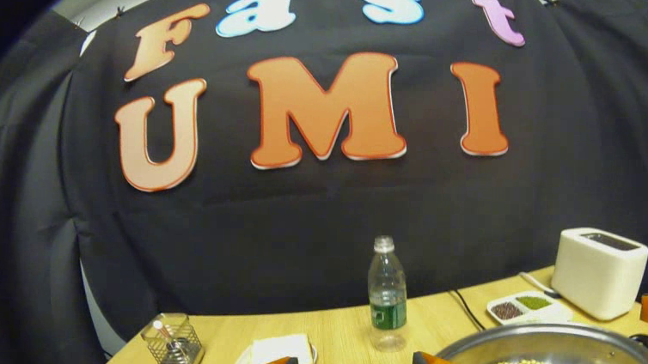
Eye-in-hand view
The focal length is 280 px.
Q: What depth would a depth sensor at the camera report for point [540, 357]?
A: 18.9 centimeters
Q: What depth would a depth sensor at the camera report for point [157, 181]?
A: 63.2 centimeters
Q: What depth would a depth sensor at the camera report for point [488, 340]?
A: 21.5 centimeters
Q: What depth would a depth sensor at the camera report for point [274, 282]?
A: 64.1 centimeters
